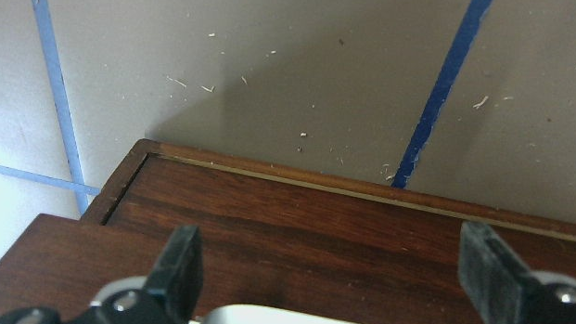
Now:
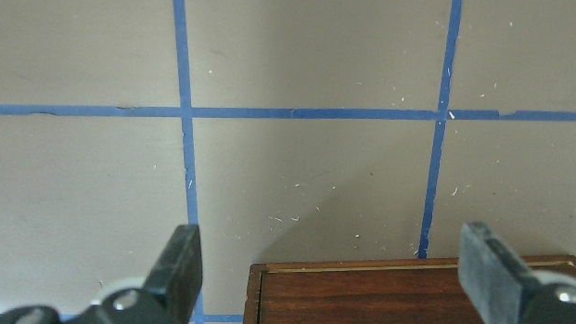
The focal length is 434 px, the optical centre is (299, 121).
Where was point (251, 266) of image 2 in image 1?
[138, 142]
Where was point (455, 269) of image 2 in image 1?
[442, 218]
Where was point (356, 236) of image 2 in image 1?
[302, 135]
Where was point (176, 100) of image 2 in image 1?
out of view
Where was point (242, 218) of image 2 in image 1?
[125, 69]
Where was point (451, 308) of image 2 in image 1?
[410, 283]
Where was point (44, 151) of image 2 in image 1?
out of view
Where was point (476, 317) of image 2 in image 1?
[445, 307]
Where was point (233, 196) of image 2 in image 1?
[107, 30]
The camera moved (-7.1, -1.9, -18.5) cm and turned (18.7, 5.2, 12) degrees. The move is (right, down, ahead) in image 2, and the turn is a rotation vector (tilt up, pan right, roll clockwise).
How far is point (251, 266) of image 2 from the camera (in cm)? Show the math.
In image 1: (138, 142)
Lens distortion: small
Corrected for the turn = (138, 142) rotated by (-18.7, -5.2, -12) degrees = (100, 338)
Parallax in x = 100 - 251 = -151 px
Pixels from centre = 100 - 299 = -199 px
Depth = (focal length × move right - pixels from centre × move ahead) / parallax = (434 × (-7.1) - (-199) × (-18.5)) / (-151) = (-3081.4 - 3681.5) / (-151) = -6762.9 / (-151) = 44.8 cm
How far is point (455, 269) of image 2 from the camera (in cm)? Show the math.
In image 1: (442, 218)
Lens distortion: small
Corrected for the turn = (442, 218) rotated by (-18.7, -5.2, -12) degrees = (449, 345)
Parallax in y = 345 - 269 = 76 px
Pixels from centre = 345 - 121 = 224 px
Depth = (focal length × move down - pixels from centre × move ahead) / parallax = (434 × (-1.9) - 224 × (-18.5)) / 76 = (-824.6 - (-4144)) / 76 = 3319.4 / 76 = 43.7 cm
